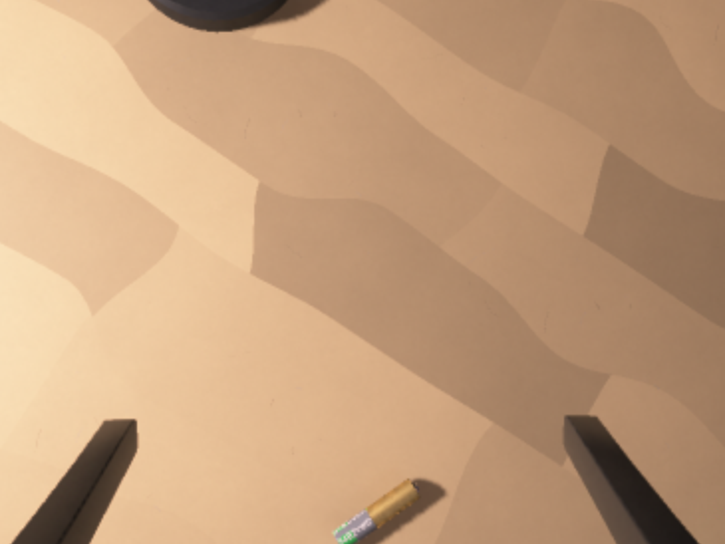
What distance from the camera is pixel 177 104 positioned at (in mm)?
384

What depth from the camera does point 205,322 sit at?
38.2cm

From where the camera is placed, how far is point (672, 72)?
0.414 m

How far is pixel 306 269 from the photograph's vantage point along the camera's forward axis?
1.274 ft

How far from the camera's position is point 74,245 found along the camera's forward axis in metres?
0.376

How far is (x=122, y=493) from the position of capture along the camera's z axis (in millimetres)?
375

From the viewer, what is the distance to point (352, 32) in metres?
0.395

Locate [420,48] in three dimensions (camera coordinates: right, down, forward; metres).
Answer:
(0.029, -0.115, 0.399)

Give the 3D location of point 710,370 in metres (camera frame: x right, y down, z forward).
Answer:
(0.176, 0.049, 0.410)

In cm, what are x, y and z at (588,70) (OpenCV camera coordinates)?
(11.8, -10.5, 40.9)

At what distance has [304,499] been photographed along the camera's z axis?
1.262ft

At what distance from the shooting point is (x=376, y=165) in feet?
1.293
